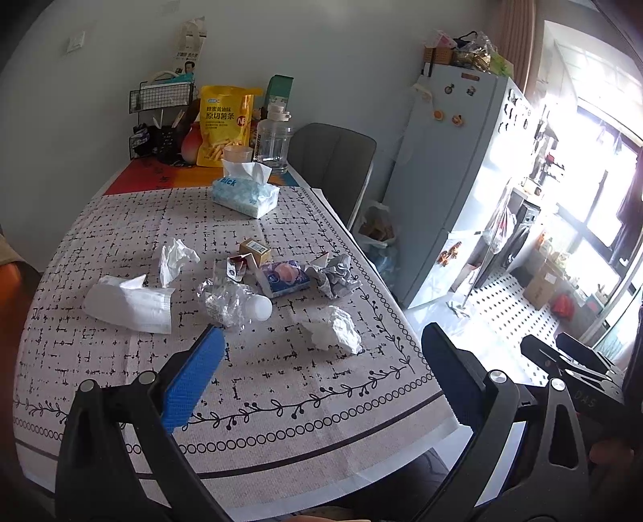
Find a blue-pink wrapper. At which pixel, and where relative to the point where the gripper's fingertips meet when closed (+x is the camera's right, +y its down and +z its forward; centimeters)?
(283, 277), offset (-5.6, -0.4, 24.6)

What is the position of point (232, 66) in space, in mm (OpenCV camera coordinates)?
(-374, -807, 764)

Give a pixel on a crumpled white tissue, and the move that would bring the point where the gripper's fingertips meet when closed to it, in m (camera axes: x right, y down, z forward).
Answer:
(336, 329), offset (0.018, 0.052, 0.157)

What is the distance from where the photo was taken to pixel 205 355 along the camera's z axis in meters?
0.092

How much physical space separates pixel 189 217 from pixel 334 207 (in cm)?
65.2

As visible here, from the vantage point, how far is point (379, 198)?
1.516 meters

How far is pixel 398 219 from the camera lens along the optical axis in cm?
142.5

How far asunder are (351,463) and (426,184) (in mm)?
1291

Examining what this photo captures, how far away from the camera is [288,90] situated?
2.850 ft

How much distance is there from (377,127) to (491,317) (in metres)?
1.635

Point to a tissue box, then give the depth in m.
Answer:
[245,193], 0.520 m

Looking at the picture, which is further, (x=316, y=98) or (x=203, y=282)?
(x=316, y=98)

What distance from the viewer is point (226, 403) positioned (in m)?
0.224

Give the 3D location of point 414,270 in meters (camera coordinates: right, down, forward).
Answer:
(0.541, 0.076, 1.368)

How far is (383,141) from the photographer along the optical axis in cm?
127.2

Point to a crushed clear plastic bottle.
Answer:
[233,303]

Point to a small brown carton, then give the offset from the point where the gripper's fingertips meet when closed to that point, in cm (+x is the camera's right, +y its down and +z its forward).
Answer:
(255, 249), offset (-10.8, -4.8, 27.2)

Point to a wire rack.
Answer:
[160, 98]

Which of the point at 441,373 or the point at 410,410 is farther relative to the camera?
the point at 410,410

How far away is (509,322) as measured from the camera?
1580 millimetres

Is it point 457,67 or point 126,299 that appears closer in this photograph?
point 126,299

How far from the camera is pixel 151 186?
565 mm

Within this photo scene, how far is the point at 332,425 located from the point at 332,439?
0.056 ft
